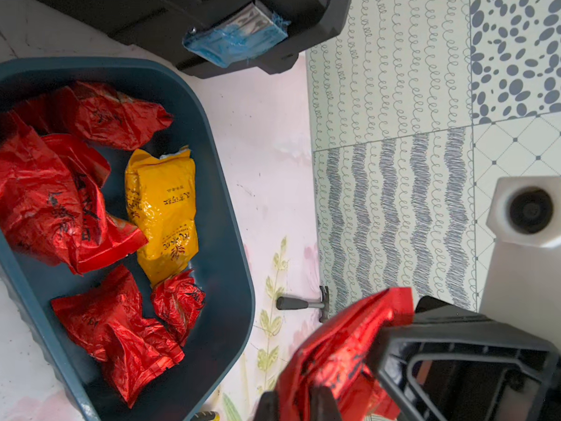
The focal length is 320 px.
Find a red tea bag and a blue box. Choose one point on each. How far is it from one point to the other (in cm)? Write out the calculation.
Red tea bag: pixel (337, 344), depth ≈ 10.1 cm
Blue box: pixel (224, 248), depth ≈ 31.0 cm
Offset in the image plane ≈ 8.4 cm
Depth offset = 31.0 - 10.1 = 20.9 cm
Total distance = √(offset in the image plane² + depth offset²) = √(8.4² + 20.9²) = 22.5 cm
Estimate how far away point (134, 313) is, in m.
0.245
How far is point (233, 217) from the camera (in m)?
0.294
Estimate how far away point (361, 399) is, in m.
0.113
